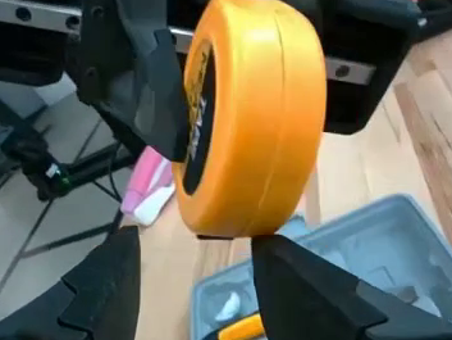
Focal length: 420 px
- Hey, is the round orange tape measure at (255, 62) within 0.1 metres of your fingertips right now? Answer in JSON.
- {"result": true}
